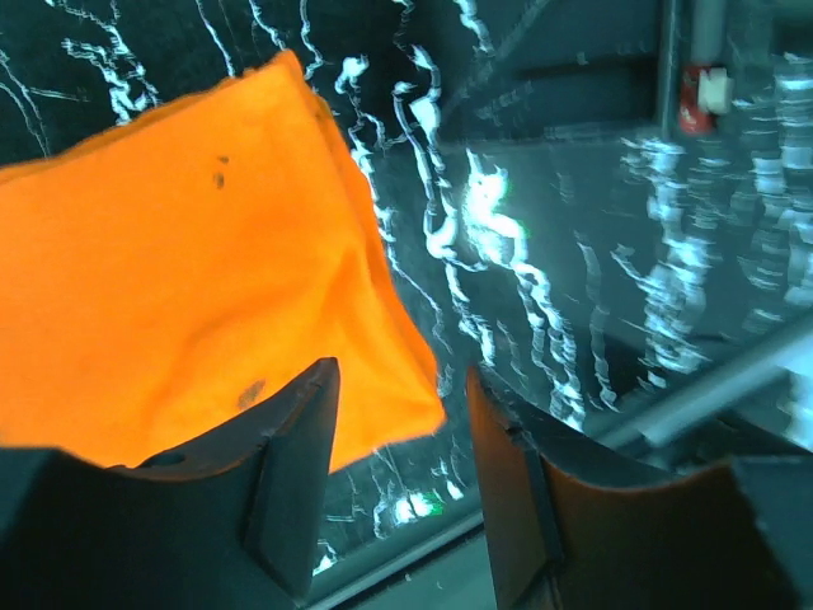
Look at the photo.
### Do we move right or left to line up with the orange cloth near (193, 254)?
Left.

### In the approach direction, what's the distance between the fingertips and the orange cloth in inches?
3.5 inches.

